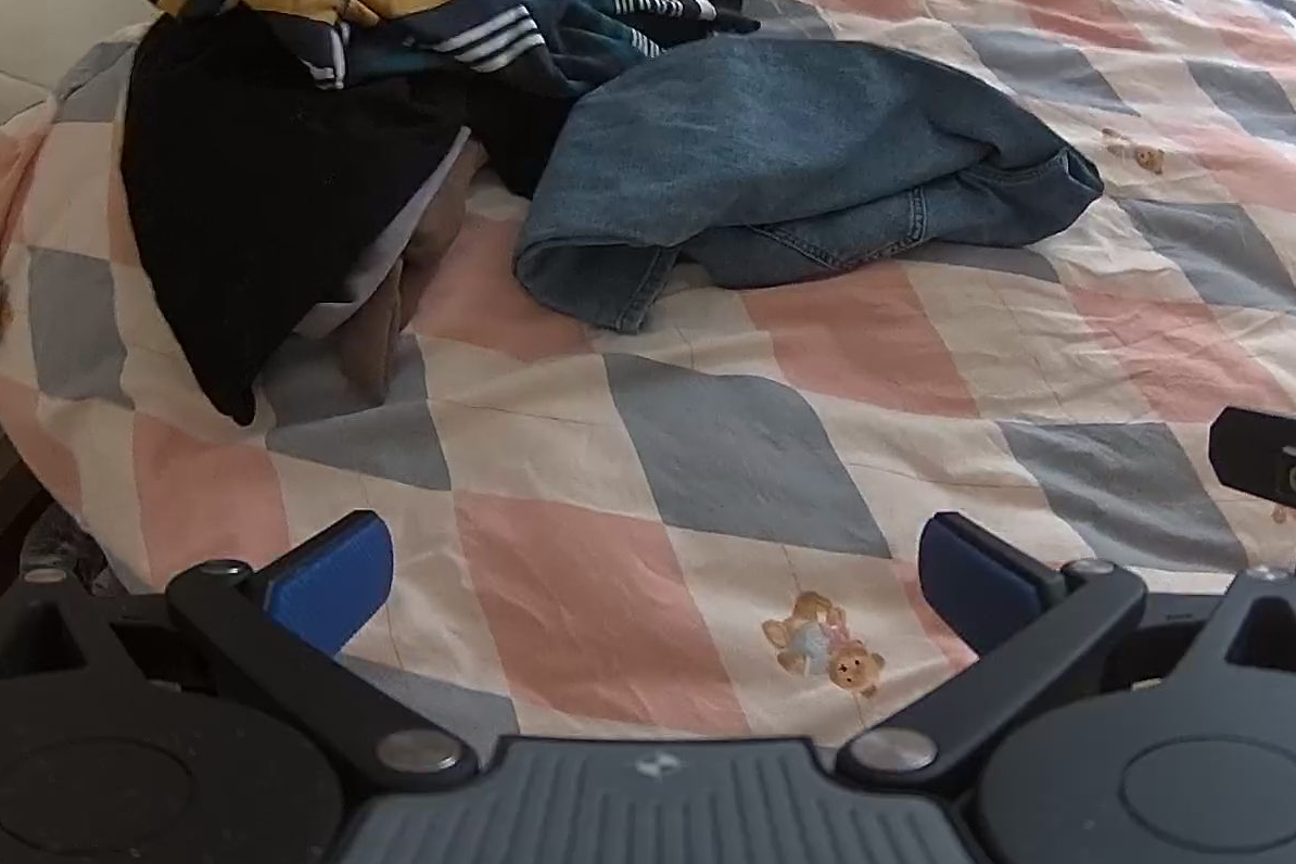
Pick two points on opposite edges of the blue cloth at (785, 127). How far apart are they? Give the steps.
Real span: about 18.7 cm
Endpoints: (766, 39), (819, 276)
Apparent span = sqrt((819 - 766)^2 + (276 - 39)^2) = 243 px
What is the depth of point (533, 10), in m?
0.610
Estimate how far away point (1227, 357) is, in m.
0.509
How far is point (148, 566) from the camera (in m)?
0.467
